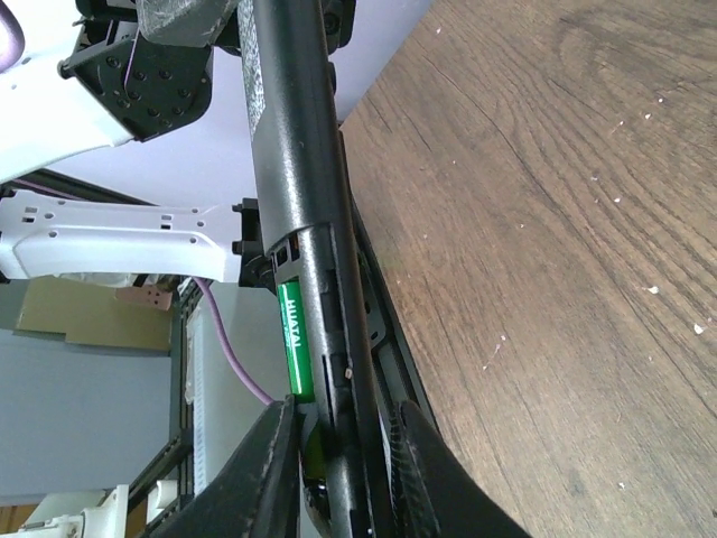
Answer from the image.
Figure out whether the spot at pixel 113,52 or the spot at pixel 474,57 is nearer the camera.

The spot at pixel 113,52

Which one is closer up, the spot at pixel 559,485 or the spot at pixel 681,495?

The spot at pixel 681,495

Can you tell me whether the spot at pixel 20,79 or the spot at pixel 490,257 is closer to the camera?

The spot at pixel 20,79

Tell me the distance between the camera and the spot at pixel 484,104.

Approx. 42.5 cm

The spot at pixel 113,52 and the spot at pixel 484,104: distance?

Approx. 32.3 cm

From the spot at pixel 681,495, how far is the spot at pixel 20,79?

Approx. 44.2 cm

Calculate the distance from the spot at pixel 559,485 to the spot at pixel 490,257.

Approx. 17.9 cm

